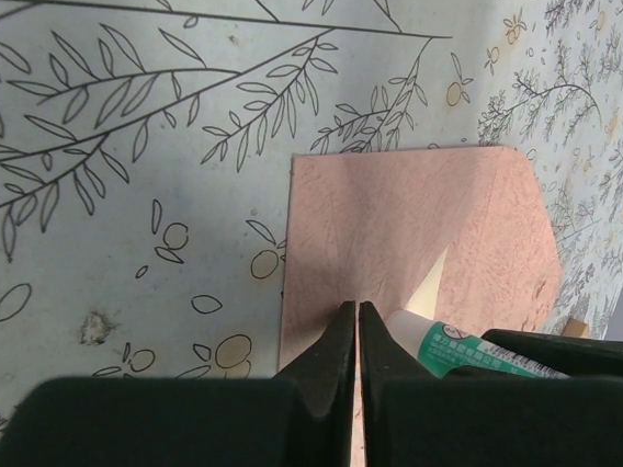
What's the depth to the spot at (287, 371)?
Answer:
From where the picture was taken, the spot at (287, 371) is about 88 millimeters away.
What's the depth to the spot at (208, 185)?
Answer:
From where the picture was taken, the spot at (208, 185) is about 104 millimeters away.
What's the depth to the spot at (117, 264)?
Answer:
From where the picture was taken, the spot at (117, 264) is about 96 millimeters away.
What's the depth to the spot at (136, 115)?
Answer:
From where the picture was taken, the spot at (136, 115) is about 90 millimeters away.
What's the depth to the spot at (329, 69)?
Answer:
From where the picture was taken, the spot at (329, 69) is about 117 millimeters away.
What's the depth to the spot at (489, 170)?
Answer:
From where the picture was taken, the spot at (489, 170) is about 185 millimeters away.
